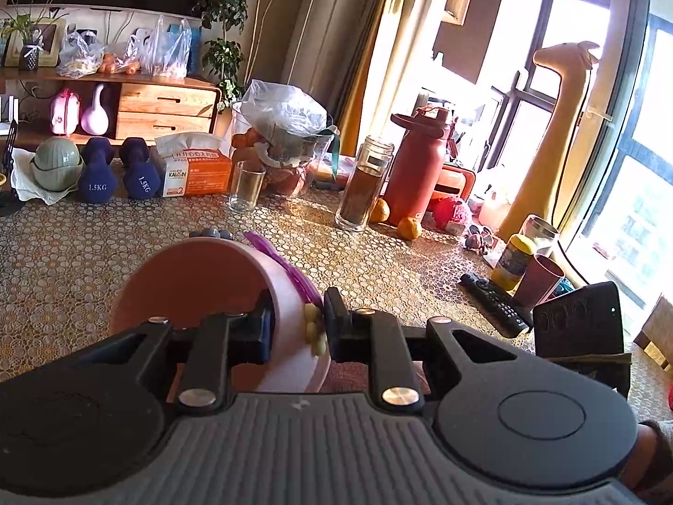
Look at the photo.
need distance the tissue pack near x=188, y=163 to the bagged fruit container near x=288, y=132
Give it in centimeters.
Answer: 18.8 cm
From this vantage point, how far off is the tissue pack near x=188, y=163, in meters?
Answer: 0.556 m
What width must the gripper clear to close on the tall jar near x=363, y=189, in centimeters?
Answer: 6.1 cm
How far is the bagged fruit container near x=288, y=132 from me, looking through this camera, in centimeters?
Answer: 61.8 cm
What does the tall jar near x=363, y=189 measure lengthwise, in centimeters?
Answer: 17.9 cm
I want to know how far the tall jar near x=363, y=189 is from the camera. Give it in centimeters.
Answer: 61.7 cm
